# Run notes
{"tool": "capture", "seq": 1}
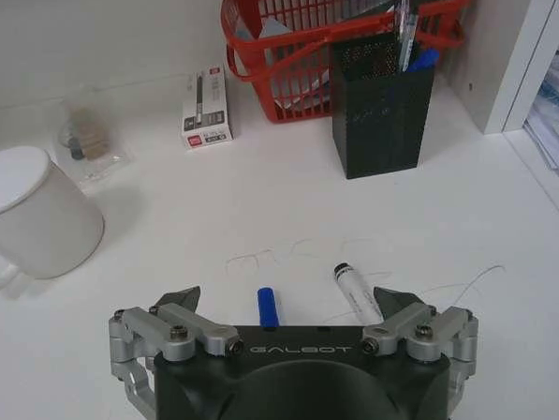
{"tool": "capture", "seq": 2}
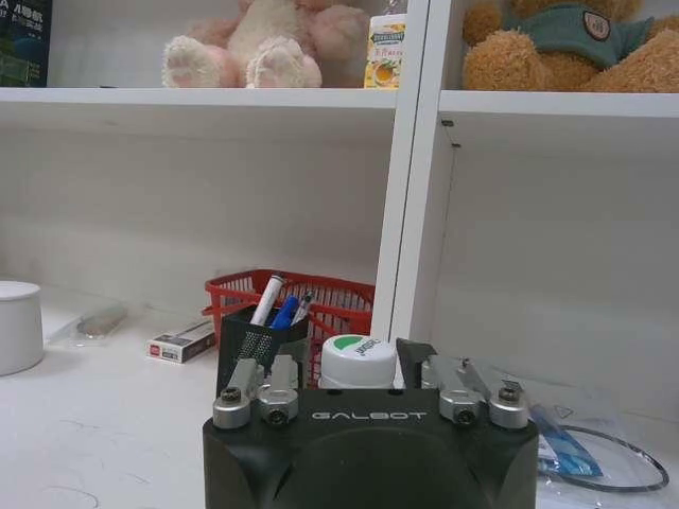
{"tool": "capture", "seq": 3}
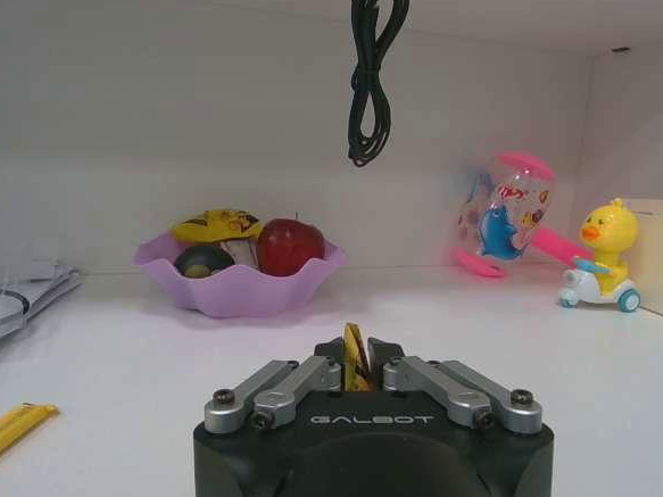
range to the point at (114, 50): 50.3 centimetres
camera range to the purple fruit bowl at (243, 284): 39.2 centimetres
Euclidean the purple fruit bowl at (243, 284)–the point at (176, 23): 33.3 centimetres
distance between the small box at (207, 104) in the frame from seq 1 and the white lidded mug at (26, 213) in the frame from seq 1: 24.2 centimetres
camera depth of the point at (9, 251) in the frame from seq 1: 30.8 centimetres
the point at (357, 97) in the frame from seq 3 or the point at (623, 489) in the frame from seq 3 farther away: the point at (357, 97) in the frame from seq 3
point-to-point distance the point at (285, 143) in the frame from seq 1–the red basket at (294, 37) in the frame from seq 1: 11.8 centimetres
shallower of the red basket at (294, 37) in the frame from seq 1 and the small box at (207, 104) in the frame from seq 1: the red basket
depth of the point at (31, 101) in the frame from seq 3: 49.2 centimetres
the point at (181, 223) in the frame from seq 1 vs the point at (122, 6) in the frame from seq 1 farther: the point at (122, 6) in the frame from seq 1
